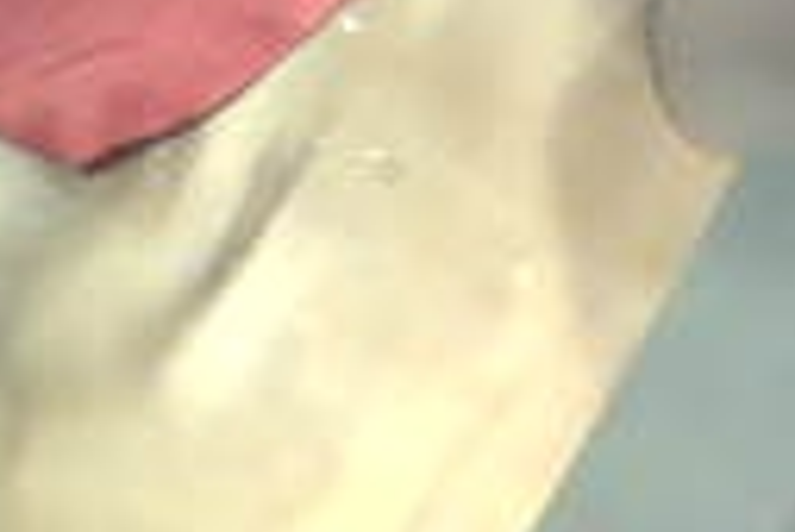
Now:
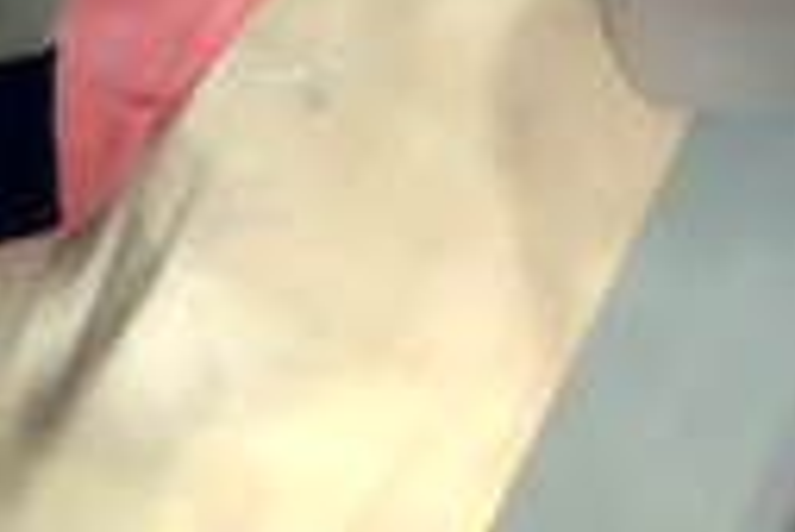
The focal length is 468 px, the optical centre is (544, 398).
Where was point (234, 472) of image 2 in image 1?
[320, 469]
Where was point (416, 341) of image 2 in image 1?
[476, 365]
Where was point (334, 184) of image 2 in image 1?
[408, 237]
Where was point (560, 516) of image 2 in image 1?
[609, 514]
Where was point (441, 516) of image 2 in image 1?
[491, 512]
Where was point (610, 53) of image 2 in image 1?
[661, 97]
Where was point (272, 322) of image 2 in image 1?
[355, 351]
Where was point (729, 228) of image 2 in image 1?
[792, 243]
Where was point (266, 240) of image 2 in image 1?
[351, 285]
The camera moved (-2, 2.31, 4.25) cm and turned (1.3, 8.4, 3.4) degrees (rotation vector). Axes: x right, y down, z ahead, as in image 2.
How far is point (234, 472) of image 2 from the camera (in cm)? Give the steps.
Match in image 1: (320, 469)
Lens distortion: too large to triangulate
Depth by eye ≈ 22.0 cm
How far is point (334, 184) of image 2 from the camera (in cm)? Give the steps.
Match in image 1: (408, 237)
Lens distortion: too large to triangulate
Depth by eye ≈ 21.2 cm
